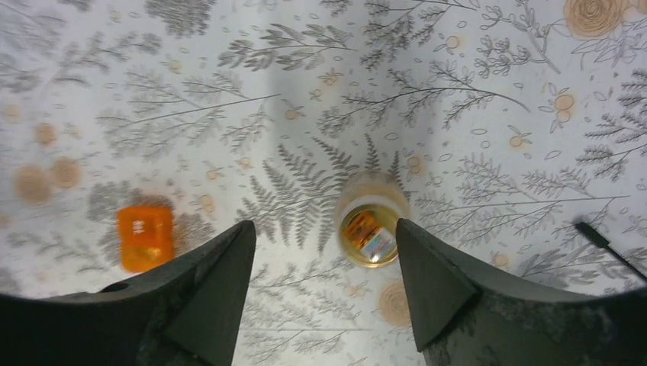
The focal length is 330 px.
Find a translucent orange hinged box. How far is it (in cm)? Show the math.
Position in the image: (144, 223)
Opposite edges: (122, 240), (171, 237)
Apparent size = √((171 - 122)² + (240 - 237)²) = 49 px
Actual size ≈ 4.0 cm
Distance = focal length × actual size / apparent size = 330 × 4.0 / 49 = 26.9 cm
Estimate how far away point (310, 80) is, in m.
0.264
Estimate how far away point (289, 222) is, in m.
0.288
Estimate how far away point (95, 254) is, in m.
0.320
